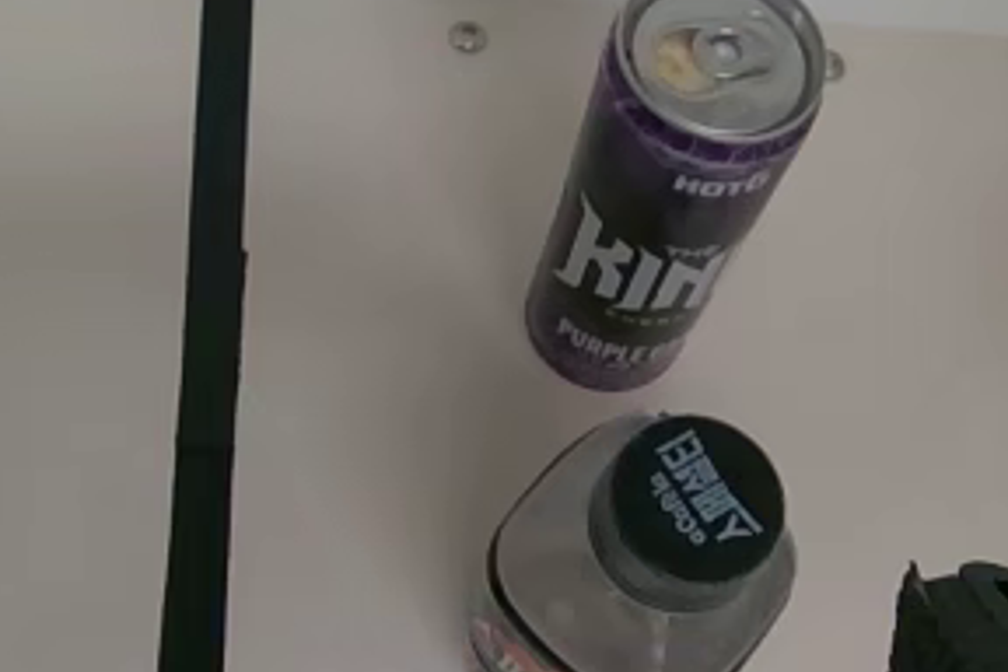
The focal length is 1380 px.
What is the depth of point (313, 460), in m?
0.45
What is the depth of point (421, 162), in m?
0.49
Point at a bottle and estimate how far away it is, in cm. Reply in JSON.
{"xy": [645, 561], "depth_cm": 28.4}
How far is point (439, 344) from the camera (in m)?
0.47
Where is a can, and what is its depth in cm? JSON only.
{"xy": [715, 61], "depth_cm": 34.2}
